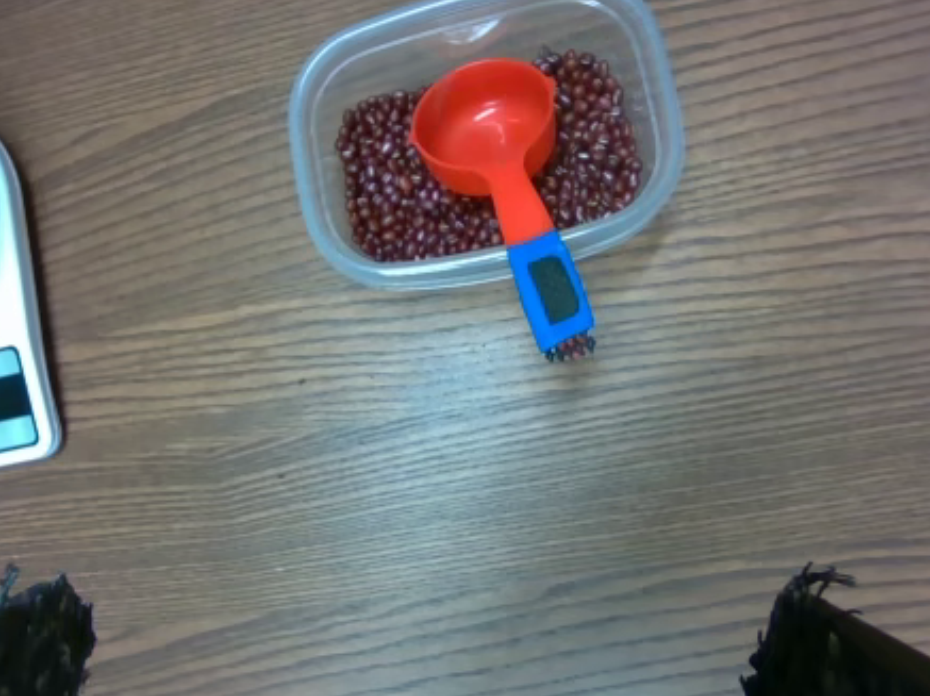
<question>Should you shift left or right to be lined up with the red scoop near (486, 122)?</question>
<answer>right</answer>
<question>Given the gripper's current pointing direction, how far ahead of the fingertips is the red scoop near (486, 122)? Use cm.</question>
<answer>approx. 27.9 centimeters</answer>
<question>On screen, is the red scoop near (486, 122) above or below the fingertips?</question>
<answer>above</answer>
